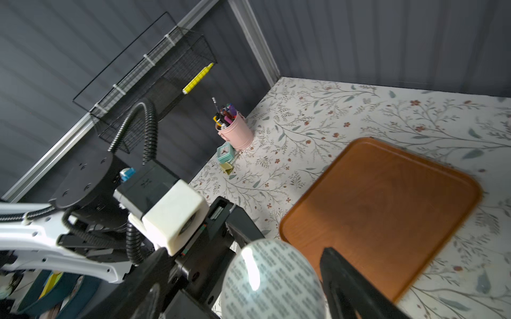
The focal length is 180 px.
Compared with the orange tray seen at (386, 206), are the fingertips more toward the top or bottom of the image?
The fingertips are nearer the bottom of the image than the orange tray seen at (386, 206).

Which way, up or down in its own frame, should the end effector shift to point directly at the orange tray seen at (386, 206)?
To aim directly at the orange tray seen at (386, 206), the end effector must shift, in its own frame, down.

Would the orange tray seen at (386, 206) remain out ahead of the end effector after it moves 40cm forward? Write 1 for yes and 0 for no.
0

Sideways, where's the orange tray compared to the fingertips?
The left-right offset of the orange tray with respect to the end effector is 26cm to the right.

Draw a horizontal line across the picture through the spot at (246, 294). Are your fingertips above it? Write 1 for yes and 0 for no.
1.

